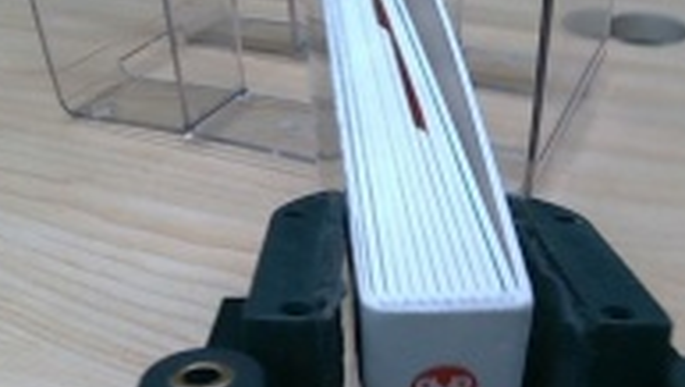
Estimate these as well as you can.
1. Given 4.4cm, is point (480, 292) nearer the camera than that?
No.
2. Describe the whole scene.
Two dark gripper jaws are on either side of a white, book-like object with many thin layers and a red mark on its near end. Behind it, clear plastic compartments stand on a light wood-grain surface. A round, dark spot is visible on the surface at the upper right.
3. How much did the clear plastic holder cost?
I can't tell its price from the photo.
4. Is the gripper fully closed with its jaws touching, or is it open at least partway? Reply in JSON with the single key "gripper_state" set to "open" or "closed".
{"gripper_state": "open"}
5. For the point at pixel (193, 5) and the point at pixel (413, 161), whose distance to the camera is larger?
The point at pixel (193, 5).
